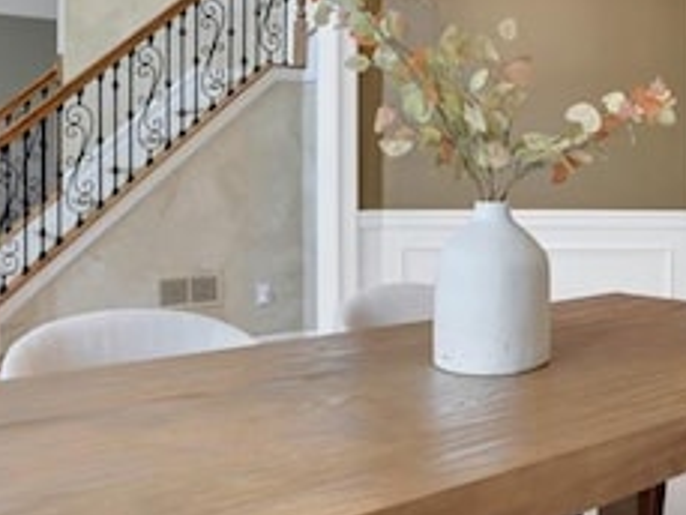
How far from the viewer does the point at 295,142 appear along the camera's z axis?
546 centimetres

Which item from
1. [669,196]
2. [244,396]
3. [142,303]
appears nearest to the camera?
[244,396]

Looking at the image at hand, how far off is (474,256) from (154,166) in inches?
147

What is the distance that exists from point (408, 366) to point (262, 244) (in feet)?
12.0

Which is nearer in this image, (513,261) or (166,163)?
(513,261)

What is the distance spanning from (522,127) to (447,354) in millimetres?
2249

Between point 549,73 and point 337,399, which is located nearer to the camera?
point 337,399

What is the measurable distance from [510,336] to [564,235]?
2.20 metres

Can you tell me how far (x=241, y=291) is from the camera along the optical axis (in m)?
5.31

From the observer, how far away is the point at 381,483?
112cm

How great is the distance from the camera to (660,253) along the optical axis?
12.1 feet

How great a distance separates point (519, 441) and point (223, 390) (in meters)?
0.59

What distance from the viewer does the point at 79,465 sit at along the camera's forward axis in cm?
125

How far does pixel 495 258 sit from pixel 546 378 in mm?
238

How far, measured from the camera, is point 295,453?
1.26 meters

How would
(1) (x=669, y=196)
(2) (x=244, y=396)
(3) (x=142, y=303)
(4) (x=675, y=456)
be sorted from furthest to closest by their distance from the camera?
(3) (x=142, y=303), (1) (x=669, y=196), (2) (x=244, y=396), (4) (x=675, y=456)

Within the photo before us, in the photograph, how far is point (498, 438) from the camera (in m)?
1.27

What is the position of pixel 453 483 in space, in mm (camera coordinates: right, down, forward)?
(142, 272, 1102)

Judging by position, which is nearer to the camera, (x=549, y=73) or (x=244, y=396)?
(x=244, y=396)

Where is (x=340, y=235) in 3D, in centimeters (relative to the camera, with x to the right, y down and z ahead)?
(1, -10, 379)

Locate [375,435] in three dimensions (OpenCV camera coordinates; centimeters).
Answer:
(6, 25, 132)

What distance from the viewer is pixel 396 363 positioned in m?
1.80

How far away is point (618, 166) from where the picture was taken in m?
3.68
